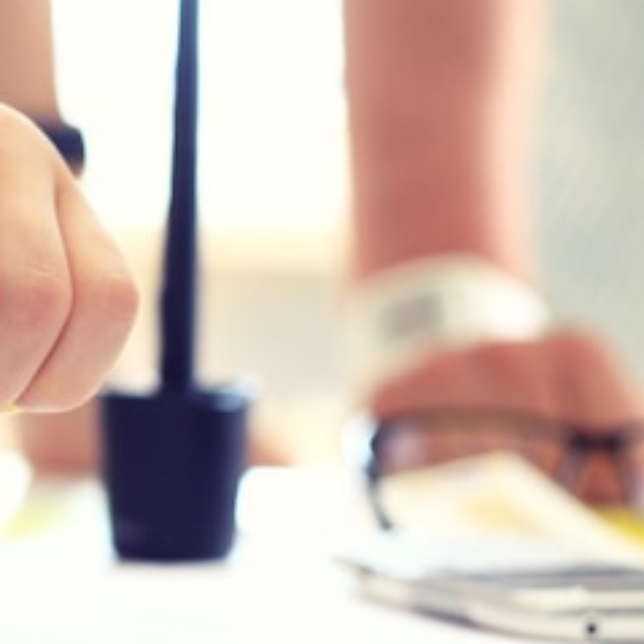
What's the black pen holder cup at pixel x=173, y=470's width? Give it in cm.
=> I'd estimate 4.6 centimetres.
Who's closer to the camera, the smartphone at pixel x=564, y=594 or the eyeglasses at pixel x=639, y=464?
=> The smartphone is nearer the lens.
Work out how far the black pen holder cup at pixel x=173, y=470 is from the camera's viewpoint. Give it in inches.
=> Close to 23.2 inches.
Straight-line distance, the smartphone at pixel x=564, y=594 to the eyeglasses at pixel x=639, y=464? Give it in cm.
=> Somewhere around 26.9 centimetres.
